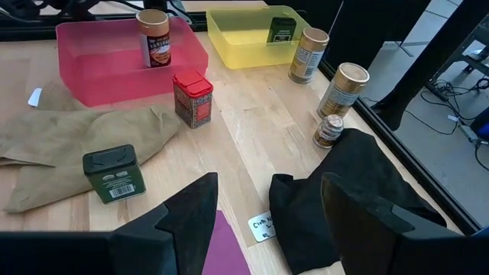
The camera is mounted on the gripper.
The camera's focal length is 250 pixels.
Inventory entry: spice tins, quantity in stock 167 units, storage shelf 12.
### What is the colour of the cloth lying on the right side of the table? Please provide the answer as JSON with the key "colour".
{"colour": "black"}

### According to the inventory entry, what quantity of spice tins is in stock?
167 units

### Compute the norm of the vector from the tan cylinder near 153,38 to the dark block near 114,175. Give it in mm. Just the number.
293

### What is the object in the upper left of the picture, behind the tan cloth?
It is a translucent pink plastic bin.

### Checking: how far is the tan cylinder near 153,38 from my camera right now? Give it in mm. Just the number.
474

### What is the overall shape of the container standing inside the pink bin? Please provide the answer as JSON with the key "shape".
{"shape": "cylindrical"}

